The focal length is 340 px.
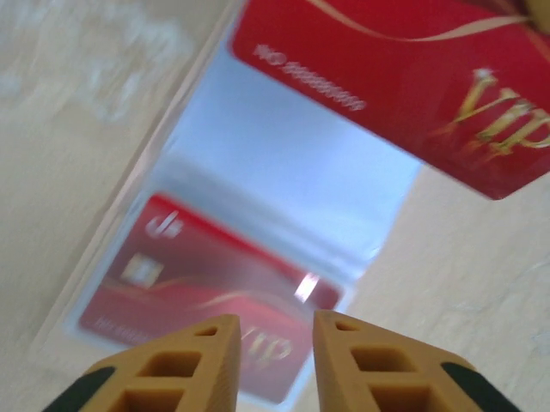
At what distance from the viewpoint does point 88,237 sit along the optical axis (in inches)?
4.74

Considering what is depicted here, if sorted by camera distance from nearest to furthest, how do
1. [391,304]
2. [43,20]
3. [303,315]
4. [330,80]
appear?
[330,80] < [43,20] < [303,315] < [391,304]

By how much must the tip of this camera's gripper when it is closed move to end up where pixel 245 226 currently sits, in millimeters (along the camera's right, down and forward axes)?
(-11, -26, 34)

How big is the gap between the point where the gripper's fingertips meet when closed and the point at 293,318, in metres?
0.044

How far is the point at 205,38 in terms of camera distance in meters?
0.122

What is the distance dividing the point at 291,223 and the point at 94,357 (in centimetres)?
9.1

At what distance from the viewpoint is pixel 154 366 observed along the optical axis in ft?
0.230

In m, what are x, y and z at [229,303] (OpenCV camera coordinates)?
(-0.016, 0.038, 0.128)

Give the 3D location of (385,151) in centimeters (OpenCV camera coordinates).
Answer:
(4.8, -2.2, 14.0)

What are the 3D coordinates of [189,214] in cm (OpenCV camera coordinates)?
(-3.0, 0.4, 12.1)

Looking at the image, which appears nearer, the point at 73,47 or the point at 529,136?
the point at 529,136

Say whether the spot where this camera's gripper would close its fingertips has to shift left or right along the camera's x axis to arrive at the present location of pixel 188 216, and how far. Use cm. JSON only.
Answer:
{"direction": "left", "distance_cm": 3.1}

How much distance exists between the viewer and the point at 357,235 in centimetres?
14.1

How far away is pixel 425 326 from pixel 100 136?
0.554ft

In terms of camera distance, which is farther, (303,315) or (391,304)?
(391,304)

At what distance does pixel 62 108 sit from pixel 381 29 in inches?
4.11

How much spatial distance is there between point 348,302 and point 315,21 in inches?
4.51

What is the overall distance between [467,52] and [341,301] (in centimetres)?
10.6

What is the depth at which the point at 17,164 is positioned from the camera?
0.112 meters

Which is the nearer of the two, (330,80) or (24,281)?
(330,80)

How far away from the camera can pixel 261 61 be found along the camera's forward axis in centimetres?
7.3

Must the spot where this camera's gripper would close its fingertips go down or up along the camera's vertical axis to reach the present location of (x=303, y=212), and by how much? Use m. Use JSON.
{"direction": "up", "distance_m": 0.031}

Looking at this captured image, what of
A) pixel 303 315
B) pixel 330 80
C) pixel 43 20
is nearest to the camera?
pixel 330 80

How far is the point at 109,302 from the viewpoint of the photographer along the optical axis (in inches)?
4.64

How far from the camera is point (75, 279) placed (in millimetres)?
121

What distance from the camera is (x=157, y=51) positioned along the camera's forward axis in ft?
0.388

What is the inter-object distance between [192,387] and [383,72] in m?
0.072
